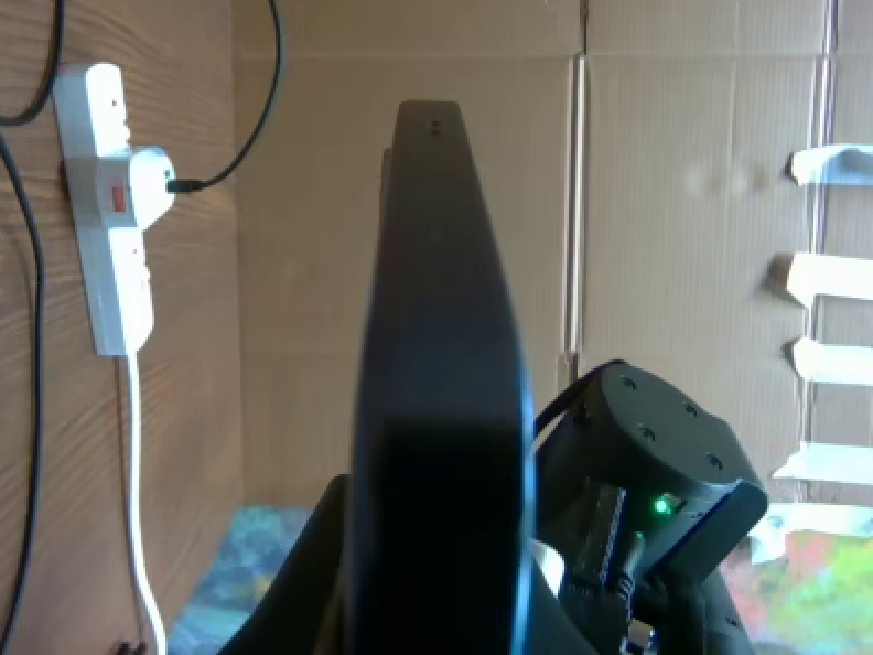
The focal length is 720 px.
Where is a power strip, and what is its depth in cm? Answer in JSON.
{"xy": [115, 177], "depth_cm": 45.8}
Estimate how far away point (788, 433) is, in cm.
93.4
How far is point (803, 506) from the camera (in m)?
0.945
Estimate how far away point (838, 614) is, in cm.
96.1
